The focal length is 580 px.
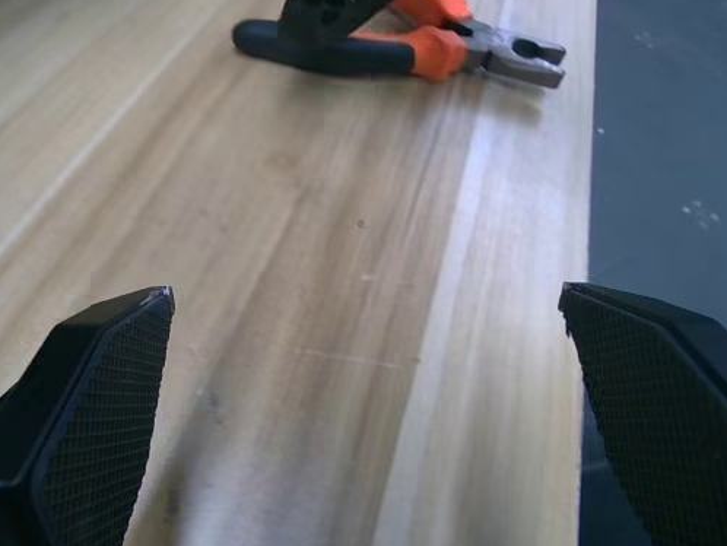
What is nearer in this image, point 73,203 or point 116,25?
point 73,203

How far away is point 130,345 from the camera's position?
8.1 centimetres

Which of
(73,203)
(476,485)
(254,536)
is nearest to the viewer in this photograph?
(254,536)

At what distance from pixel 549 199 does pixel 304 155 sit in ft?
0.336

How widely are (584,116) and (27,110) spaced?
247mm

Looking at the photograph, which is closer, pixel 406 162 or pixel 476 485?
pixel 476 485

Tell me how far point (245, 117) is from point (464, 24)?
0.361ft

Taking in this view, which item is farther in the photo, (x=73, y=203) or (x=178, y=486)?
(x=73, y=203)

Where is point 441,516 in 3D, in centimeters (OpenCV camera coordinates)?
(2.1, 6.6, 15.8)

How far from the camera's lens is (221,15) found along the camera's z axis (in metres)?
0.270

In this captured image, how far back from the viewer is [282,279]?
19.2 cm

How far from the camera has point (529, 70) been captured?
25.7 centimetres

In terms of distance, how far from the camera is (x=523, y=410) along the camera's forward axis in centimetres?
18.2

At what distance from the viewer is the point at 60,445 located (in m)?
0.060

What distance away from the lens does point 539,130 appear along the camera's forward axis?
265 millimetres

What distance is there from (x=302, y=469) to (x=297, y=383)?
25mm

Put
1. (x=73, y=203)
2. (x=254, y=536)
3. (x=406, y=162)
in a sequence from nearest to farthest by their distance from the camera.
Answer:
1. (x=254, y=536)
2. (x=73, y=203)
3. (x=406, y=162)

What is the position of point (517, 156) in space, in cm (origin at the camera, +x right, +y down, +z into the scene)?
(6.7, -5.1, 25.2)

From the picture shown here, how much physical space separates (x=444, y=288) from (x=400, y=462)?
64 mm

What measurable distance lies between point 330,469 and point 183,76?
6.91 inches

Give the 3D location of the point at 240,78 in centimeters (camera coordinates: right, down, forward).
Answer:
(-5.4, -8.6, 24.6)

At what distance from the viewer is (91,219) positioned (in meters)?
0.190

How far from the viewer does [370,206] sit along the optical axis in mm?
219
